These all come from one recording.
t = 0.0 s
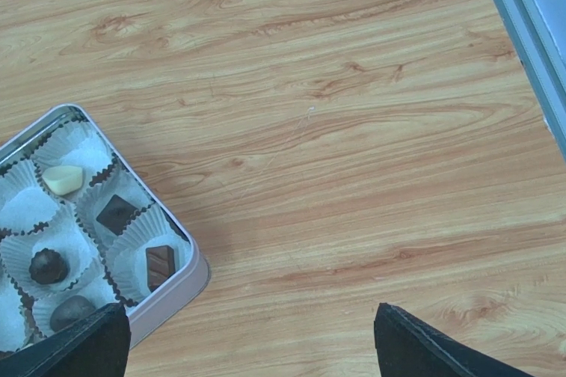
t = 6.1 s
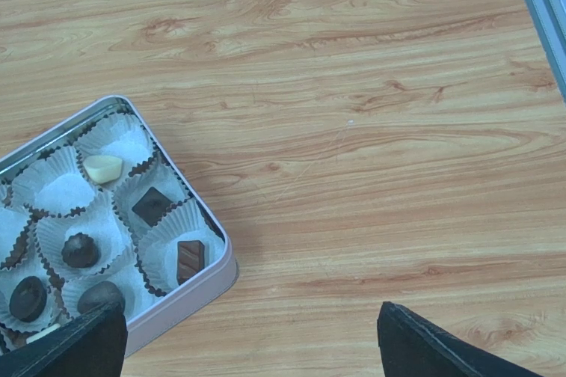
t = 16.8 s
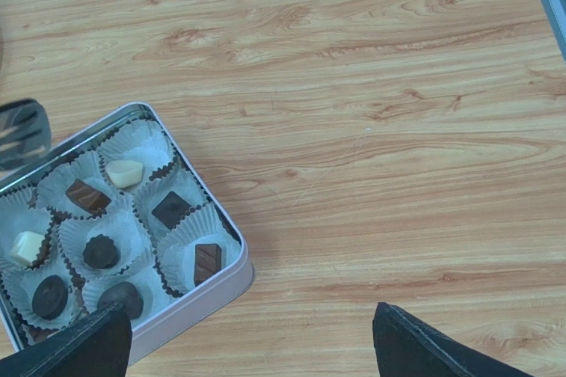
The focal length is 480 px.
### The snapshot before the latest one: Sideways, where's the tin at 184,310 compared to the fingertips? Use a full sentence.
The left/right displacement of the tin at 184,310 relative to the tool tip is 2.0 in left.

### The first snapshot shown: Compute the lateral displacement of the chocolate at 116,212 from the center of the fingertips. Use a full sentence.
The left/right gap between the gripper fingers and the chocolate at 116,212 measures 4.3 in left.

